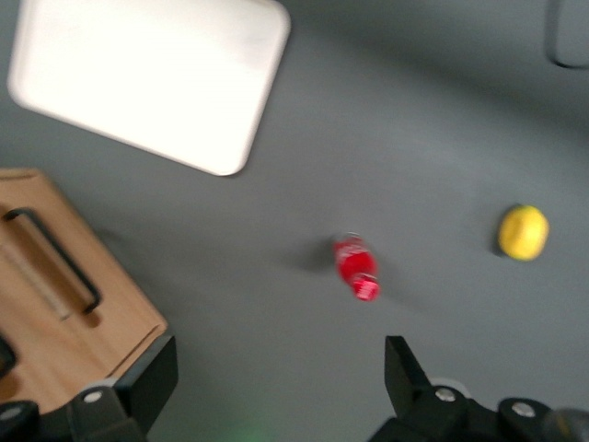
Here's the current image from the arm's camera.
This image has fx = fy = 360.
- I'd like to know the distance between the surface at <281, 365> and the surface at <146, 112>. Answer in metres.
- approximately 0.487 m
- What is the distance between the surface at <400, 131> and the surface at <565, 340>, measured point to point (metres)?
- approximately 0.471 m
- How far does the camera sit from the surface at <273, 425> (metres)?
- approximately 0.665 m
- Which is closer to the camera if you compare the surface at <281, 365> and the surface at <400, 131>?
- the surface at <400, 131>
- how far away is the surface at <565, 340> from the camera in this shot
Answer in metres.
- approximately 0.617 m
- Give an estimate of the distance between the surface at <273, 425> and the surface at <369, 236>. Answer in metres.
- approximately 0.405 m
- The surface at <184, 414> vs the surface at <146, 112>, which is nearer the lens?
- the surface at <146, 112>
